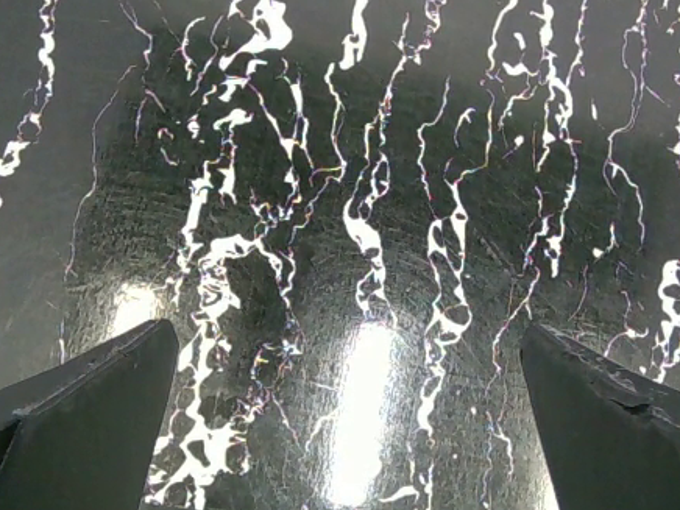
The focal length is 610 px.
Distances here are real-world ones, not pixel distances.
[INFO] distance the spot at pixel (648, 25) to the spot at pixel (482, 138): 0.152 meters
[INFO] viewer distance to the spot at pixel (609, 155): 0.404 meters
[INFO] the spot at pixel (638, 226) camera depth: 0.402 meters
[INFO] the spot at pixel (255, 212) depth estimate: 0.364 meters
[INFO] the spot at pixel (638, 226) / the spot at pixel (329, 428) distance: 0.244 meters
